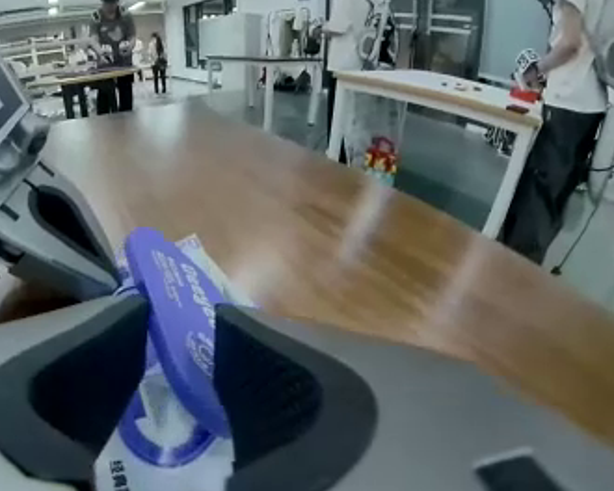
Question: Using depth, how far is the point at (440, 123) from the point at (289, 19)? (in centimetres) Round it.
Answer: ~303 centimetres

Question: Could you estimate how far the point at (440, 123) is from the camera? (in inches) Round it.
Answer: ~155 inches

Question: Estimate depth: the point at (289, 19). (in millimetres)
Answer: ~4068 millimetres

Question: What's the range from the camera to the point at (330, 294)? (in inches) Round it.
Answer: ~10 inches

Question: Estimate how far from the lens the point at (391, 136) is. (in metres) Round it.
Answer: ~2.10 metres

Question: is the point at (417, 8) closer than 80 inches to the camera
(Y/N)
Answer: N

